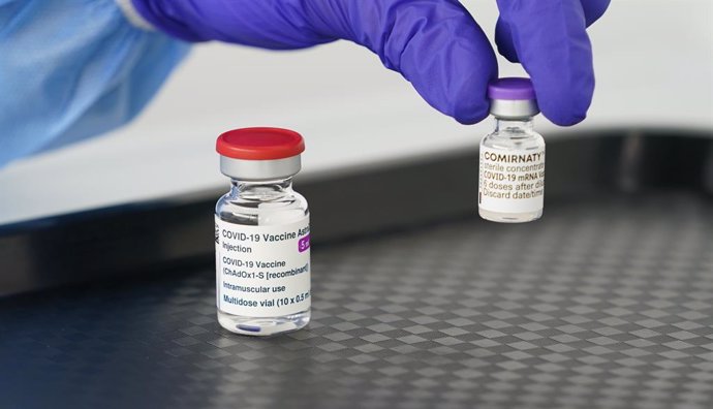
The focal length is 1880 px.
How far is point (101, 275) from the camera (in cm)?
53.3
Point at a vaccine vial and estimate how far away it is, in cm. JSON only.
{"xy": [262, 233], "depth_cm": 47.9}
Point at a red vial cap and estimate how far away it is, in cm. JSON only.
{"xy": [260, 144], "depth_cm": 47.8}
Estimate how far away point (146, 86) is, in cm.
58.8
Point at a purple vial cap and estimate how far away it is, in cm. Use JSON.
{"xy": [512, 89], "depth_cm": 46.2}
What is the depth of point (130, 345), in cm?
48.9
